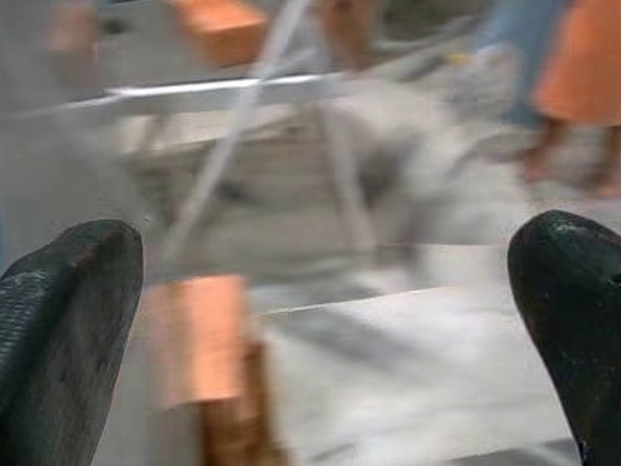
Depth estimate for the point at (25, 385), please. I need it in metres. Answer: 0.060 metres.
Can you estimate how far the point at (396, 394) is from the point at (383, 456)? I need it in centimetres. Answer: 10.2 centimetres.
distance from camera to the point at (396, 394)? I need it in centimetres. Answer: 92.8 centimetres.
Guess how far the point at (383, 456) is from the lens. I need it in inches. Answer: 33.9 inches.
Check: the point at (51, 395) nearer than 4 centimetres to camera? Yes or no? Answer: No.
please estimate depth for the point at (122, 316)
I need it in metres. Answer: 0.093 metres.
